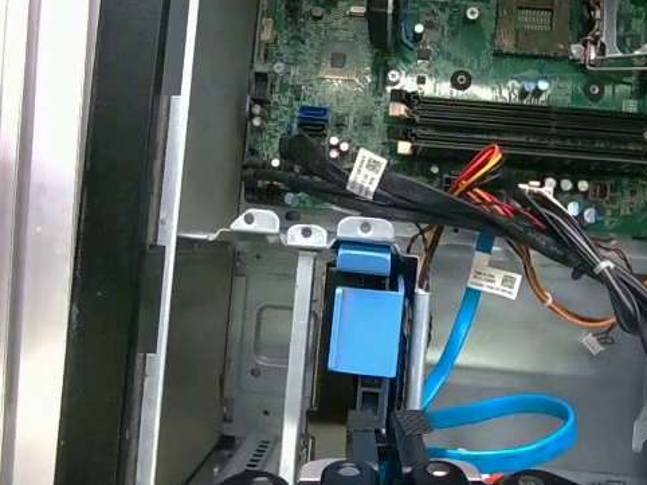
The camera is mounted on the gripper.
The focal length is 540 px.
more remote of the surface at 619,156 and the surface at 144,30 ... surface at 619,156
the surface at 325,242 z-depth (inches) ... 6
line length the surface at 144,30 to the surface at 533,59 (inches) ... 9
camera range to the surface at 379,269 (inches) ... 6
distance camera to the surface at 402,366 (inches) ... 7
